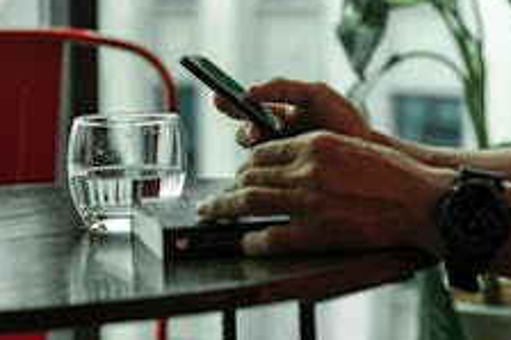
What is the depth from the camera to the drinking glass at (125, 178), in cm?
137.6
